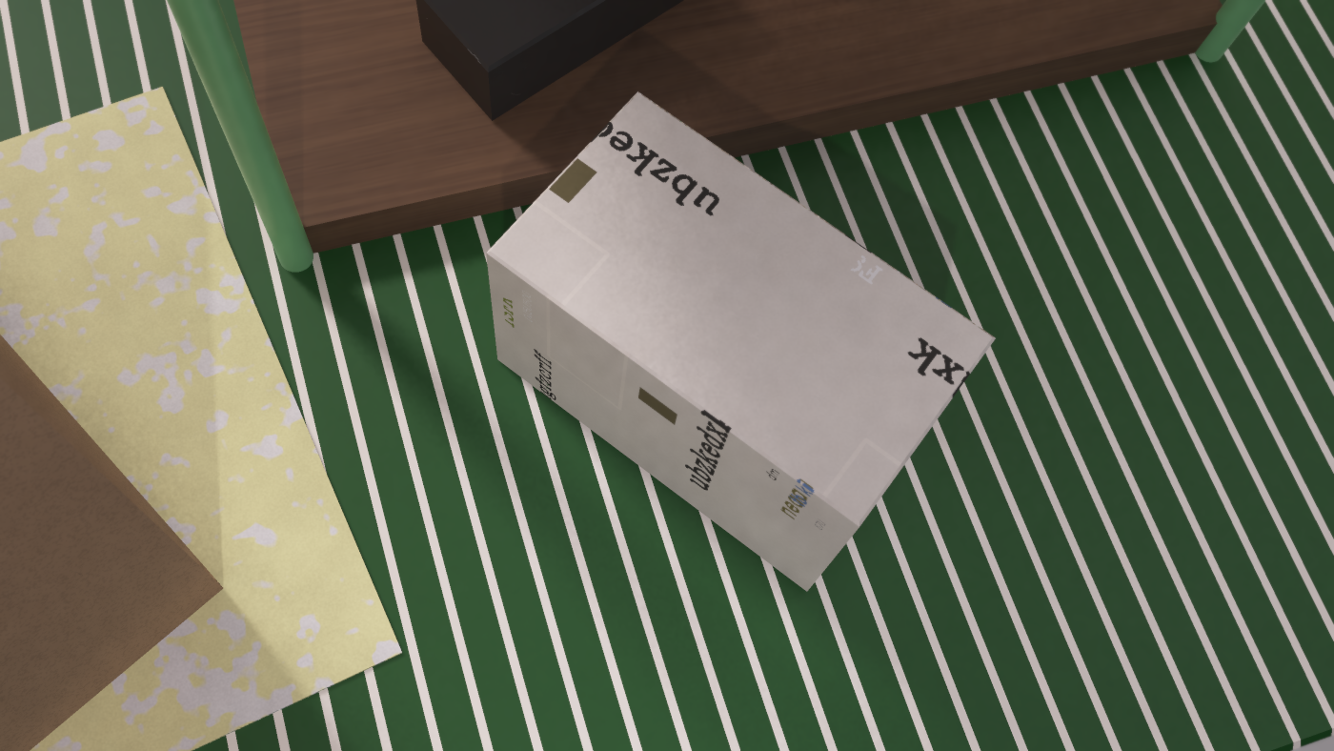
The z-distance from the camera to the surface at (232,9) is four hundred fifty-two millimetres.
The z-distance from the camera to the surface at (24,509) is two hundred sixty-two millimetres.
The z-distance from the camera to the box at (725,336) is three hundred thirty-eight millimetres.
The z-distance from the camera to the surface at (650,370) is three hundred thirty-three millimetres.
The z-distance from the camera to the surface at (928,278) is four hundred thirty-four millimetres.
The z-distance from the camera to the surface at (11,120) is four hundred twenty-nine millimetres.
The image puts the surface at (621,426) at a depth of three hundred eighty-two millimetres.
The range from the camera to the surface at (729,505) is three hundred seventy-four millimetres.
